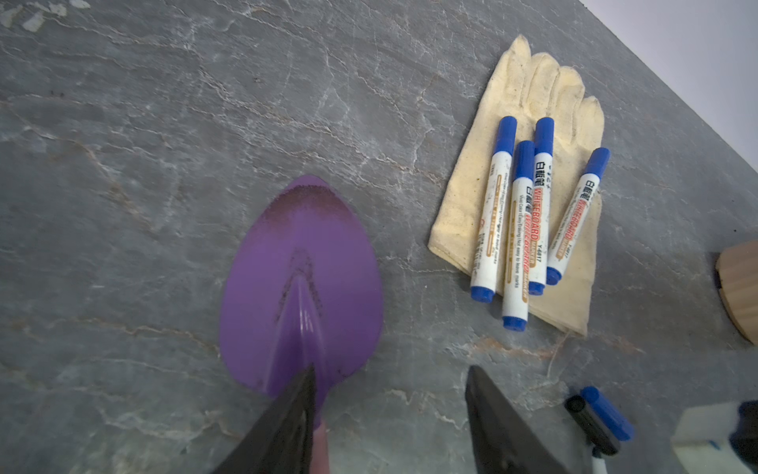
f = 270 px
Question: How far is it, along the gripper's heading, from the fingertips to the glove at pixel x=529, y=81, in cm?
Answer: roughly 21.2 cm

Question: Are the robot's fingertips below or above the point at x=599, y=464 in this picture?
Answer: above

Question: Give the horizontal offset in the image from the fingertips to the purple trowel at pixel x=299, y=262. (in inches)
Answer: left: 1.4 in

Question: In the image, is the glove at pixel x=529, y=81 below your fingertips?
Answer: nope

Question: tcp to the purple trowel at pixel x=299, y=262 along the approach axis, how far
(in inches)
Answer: roughly 1.6 in

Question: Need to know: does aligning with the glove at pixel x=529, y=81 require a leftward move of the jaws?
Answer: nope

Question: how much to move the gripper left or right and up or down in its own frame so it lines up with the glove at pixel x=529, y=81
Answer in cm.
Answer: right: 13.5 cm, up: 9.4 cm

